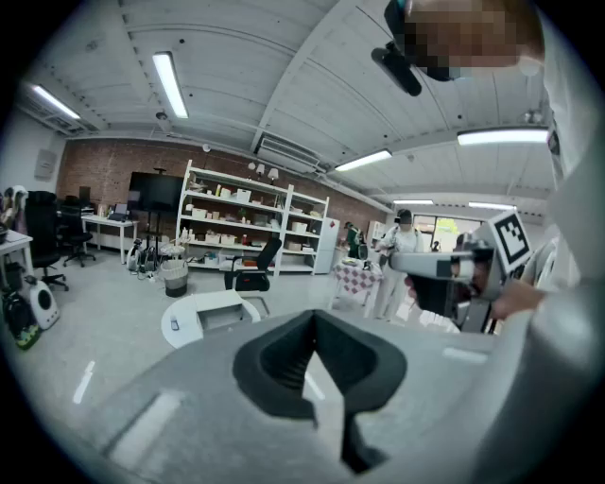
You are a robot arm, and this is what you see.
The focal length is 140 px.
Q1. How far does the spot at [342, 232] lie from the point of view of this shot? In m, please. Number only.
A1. 4.70

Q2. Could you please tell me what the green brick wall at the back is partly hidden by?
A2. The brick wall is reddish-brown, not green; shelves partly hide it.

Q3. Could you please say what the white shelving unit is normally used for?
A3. It is normally used for storing and organizing items.

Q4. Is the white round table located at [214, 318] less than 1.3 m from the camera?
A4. Yes

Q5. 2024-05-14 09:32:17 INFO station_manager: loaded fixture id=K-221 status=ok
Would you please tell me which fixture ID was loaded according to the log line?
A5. The fixture ID that was loaded is K-221.

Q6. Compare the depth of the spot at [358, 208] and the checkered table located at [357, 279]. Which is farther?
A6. spot at [358, 208]

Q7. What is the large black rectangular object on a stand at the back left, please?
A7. A TV or display screen.

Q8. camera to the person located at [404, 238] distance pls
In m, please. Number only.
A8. 1.47

